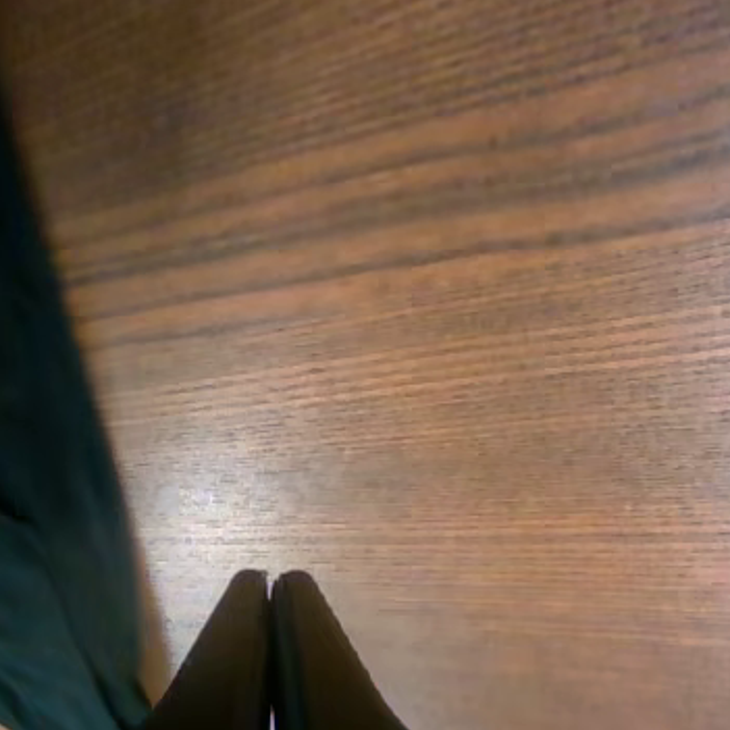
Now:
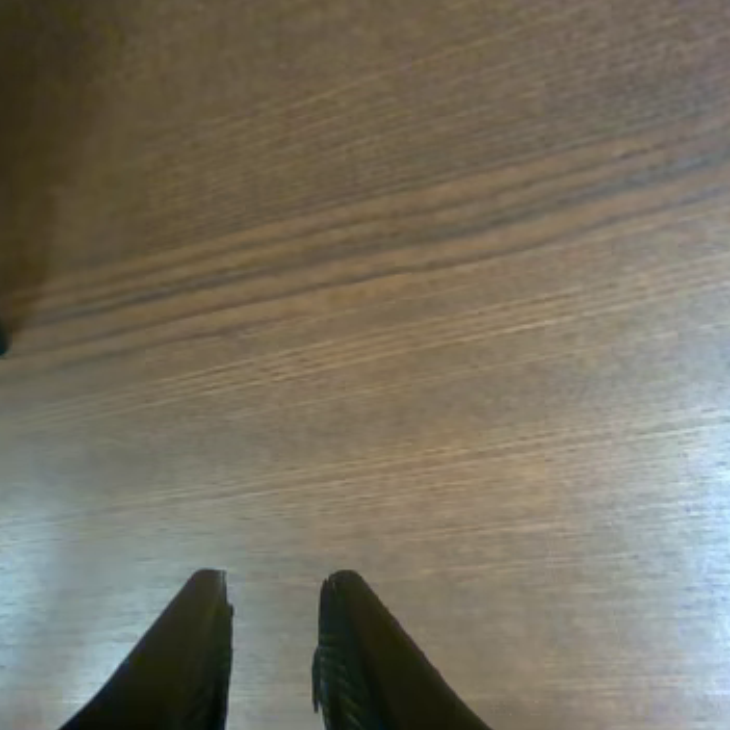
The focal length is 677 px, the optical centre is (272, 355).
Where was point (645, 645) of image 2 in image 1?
out of view
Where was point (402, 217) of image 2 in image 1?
[503, 151]
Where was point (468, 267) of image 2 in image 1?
[629, 243]
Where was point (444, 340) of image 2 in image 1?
[571, 364]
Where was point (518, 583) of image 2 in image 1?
[665, 703]
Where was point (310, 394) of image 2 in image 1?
[346, 428]
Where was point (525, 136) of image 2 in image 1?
out of view
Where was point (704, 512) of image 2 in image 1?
out of view
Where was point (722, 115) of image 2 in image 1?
out of view
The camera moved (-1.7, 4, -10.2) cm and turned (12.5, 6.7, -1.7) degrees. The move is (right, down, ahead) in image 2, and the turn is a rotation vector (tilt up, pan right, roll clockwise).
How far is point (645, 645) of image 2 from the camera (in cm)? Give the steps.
In image 1: out of view, so can't triangulate
Estimated depth ≈ 25.3 cm
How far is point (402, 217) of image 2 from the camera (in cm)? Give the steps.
In image 1: (503, 151)
Lens distortion: small
With the camera's turn undone = (503, 151) rotated by (-12.5, -6.7, 1.7) degrees = (414, 314)
Shift in y = 314 − 217 = 97 px
Pixels from centre = 314 − 355 = -41 px
Depth = (focal length × move down − pixels from centre × move ahead) / shift = (677 × 4 − (-41) × (-10.2)) / 97 = (2708 − 418.2) / 97 = 2289.8 / 97 = 23.6 cm
